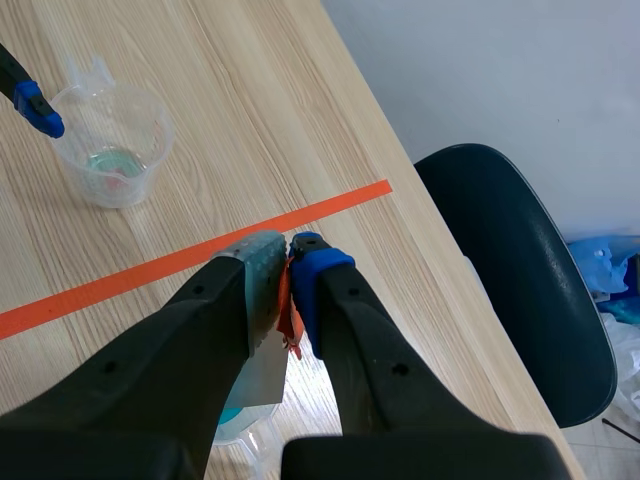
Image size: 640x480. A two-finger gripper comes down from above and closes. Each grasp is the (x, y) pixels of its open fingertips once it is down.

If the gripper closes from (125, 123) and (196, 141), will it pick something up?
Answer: Yes

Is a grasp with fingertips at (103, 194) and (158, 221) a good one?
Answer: No

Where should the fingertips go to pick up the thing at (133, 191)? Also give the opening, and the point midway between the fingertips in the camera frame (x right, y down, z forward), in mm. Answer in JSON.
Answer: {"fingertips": [[142, 135], [183, 151]], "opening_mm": 37, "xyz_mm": [-148, -86, 356]}

